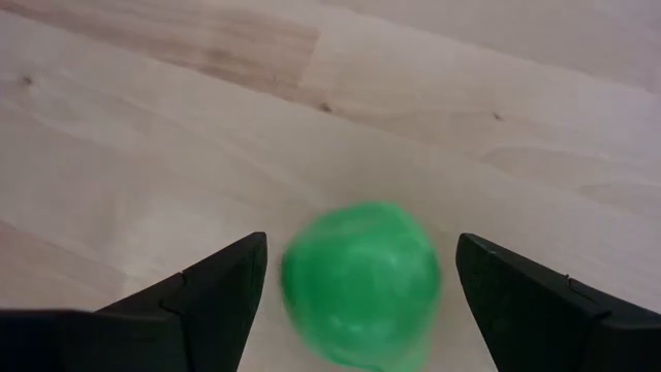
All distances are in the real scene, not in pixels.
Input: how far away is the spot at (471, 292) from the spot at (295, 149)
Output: 8.4 cm
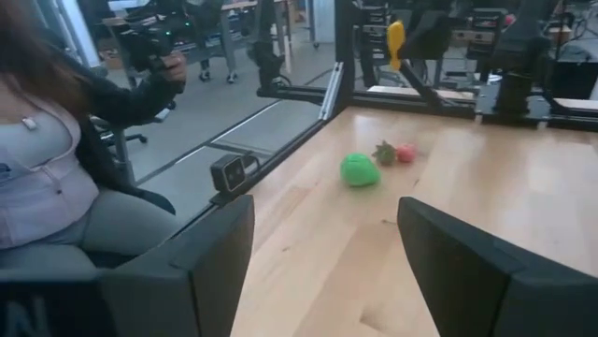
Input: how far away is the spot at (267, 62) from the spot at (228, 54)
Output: 404.8 cm
